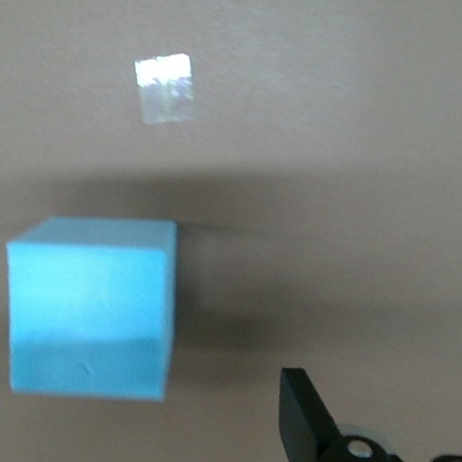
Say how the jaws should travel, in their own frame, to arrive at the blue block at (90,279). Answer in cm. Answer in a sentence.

Measured from the fingertips in the gripper frame, the blue block at (90,279) lies 2.2 centimetres left, 2.5 centimetres up and 3.2 centimetres forward.

